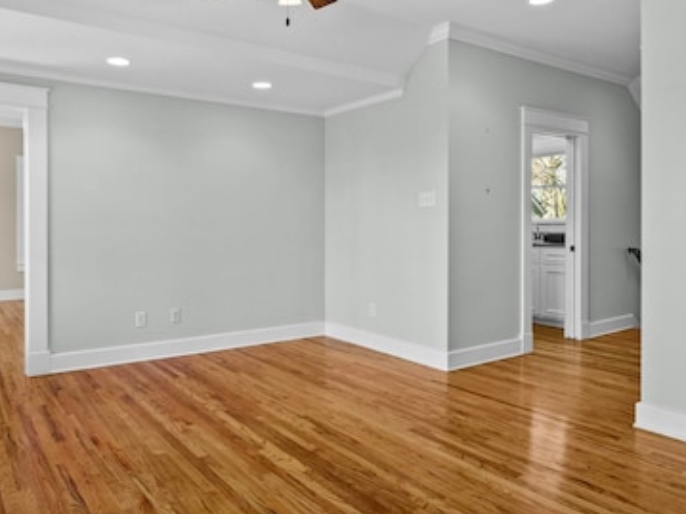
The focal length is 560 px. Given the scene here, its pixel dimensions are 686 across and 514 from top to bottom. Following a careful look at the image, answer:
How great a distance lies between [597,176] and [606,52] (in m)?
1.28

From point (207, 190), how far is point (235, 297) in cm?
108

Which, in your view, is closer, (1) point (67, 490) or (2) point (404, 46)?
(1) point (67, 490)

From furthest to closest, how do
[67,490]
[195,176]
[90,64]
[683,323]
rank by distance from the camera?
1. [195,176]
2. [90,64]
3. [683,323]
4. [67,490]

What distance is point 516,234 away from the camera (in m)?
5.18

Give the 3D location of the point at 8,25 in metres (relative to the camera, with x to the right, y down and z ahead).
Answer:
(-2.07, -1.43, 3.20)

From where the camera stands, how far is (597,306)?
6.09m

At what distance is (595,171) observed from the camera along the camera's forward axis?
5970mm

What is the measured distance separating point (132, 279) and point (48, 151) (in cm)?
127

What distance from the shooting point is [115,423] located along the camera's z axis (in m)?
3.33

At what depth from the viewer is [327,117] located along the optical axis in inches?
233

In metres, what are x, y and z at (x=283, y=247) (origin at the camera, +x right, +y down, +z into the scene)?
(-0.63, -0.11, 5.71)

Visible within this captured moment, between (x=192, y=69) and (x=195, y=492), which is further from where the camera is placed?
(x=192, y=69)

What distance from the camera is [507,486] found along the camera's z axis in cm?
272

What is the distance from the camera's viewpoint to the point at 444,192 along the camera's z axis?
4.65m

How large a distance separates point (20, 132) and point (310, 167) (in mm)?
5124

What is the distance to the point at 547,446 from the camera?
3.24 m

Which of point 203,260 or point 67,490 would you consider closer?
point 67,490

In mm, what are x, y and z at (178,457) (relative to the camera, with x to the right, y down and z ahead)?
(-864, 1039, 2883)

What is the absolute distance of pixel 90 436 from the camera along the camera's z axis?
10.2 feet

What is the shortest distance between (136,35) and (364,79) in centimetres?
195

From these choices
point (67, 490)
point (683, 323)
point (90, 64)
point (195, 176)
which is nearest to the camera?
point (67, 490)

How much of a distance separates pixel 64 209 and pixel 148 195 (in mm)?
726
